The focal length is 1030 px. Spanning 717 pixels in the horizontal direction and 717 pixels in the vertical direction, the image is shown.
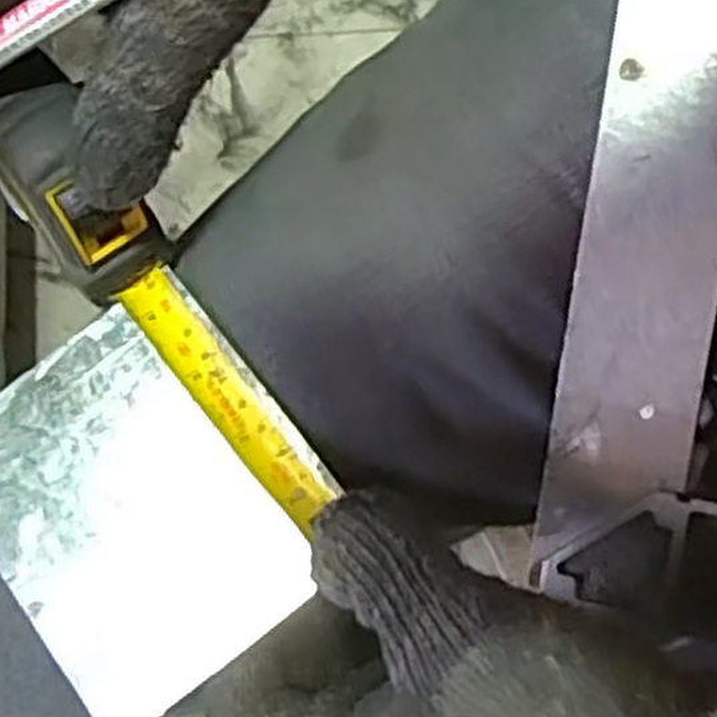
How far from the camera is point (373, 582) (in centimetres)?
28.3

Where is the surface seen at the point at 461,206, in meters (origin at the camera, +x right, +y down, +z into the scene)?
(0.033, -0.049, 0.332)

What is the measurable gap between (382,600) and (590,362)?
0.11 metres

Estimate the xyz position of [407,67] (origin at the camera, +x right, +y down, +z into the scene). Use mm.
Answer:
(17, -102, 360)

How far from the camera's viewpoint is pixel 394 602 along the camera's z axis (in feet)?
0.92

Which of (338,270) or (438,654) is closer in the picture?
(438,654)

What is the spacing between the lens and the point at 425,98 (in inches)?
13.42

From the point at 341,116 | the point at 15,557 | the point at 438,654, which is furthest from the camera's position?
the point at 341,116

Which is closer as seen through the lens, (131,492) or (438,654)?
(438,654)

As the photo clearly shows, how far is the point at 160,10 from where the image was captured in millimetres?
259

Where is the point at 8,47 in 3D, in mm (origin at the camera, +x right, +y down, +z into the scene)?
(-93, -83, 266)

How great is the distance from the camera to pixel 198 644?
0.31 metres

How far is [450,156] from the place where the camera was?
33.3 cm

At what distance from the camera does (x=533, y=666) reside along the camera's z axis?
266mm

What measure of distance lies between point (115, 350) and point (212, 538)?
0.222 feet

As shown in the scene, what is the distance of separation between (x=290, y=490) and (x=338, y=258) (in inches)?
2.95

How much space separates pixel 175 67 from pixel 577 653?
0.18 meters

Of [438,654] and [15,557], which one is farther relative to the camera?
[15,557]

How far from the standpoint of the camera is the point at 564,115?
0.34 meters

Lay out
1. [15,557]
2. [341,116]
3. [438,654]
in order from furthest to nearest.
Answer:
[341,116], [15,557], [438,654]

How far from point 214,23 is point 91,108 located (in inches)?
1.57

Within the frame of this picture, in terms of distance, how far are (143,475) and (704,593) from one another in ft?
0.59

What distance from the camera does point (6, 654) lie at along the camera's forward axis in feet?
1.06
